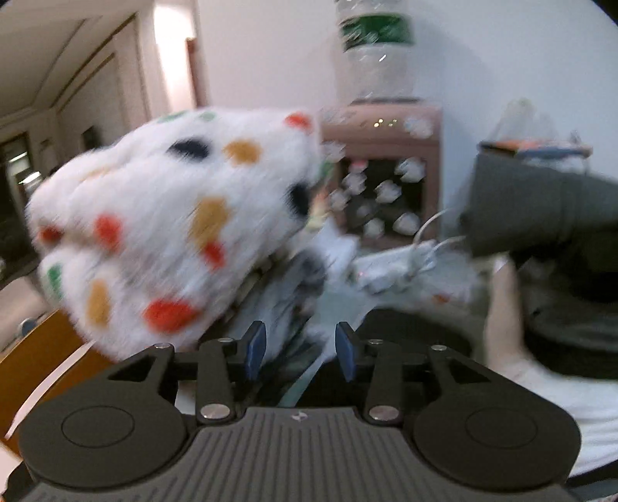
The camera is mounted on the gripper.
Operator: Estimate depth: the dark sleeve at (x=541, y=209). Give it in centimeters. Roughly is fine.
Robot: Around 14 centimeters.
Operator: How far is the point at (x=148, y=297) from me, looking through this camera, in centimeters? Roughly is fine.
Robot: The point at (x=148, y=297) sits about 16 centimeters away.
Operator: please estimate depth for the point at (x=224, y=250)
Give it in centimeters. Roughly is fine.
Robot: I'd estimate 20 centimeters.
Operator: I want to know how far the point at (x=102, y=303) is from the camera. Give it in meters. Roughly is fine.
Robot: 0.17 meters from the camera.
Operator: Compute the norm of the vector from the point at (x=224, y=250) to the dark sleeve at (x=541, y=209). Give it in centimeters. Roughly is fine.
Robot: About 22 centimeters apart.
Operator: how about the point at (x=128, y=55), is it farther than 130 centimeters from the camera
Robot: Yes
